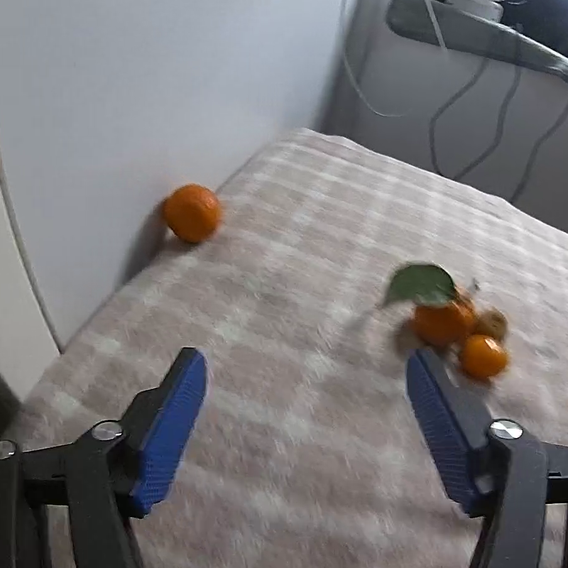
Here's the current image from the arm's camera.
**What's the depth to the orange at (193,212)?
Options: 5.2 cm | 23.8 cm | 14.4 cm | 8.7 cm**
23.8 cm

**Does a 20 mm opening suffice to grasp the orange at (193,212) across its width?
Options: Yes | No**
No

